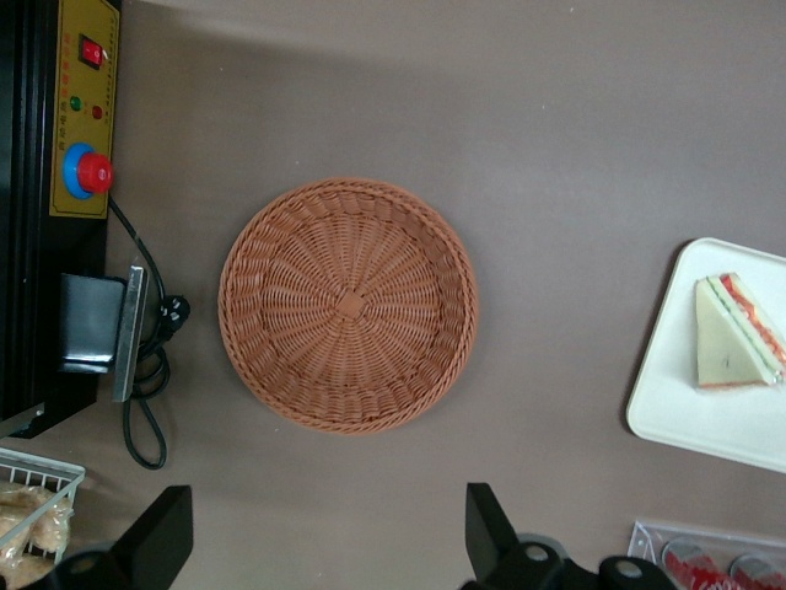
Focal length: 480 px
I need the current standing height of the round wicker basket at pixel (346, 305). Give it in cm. 5.6 centimetres.
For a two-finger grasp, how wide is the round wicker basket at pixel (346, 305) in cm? 28.8 centimetres.
